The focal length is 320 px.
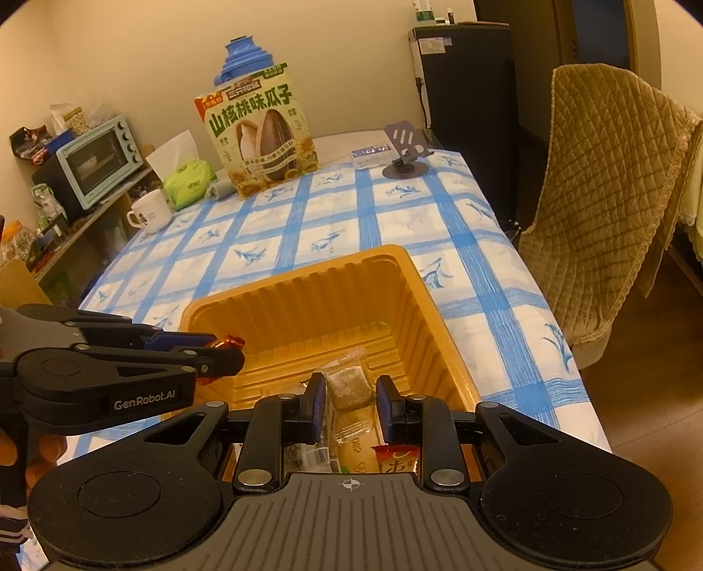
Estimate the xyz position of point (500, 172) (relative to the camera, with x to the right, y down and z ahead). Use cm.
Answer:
(48.9, -42.8, 93.3)

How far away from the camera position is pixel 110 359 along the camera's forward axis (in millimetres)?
122

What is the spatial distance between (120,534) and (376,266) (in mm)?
274

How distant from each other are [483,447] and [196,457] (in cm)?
7.2

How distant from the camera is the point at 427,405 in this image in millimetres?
90

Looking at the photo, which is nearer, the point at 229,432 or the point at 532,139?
the point at 229,432

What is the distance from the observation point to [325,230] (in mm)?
467

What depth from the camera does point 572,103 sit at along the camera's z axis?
1.752 feet

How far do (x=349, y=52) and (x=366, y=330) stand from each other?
1161 millimetres

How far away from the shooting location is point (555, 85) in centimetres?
55.7

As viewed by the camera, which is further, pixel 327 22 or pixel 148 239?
pixel 327 22

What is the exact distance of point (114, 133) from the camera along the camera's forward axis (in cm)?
104.9

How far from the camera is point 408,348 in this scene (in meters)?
0.260

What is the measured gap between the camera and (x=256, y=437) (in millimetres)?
71

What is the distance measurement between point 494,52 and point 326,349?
0.976 m

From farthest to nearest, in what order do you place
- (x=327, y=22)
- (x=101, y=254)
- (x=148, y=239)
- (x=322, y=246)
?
(x=101, y=254)
(x=327, y=22)
(x=148, y=239)
(x=322, y=246)

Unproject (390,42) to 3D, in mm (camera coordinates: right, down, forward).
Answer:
(149, -966, 927)
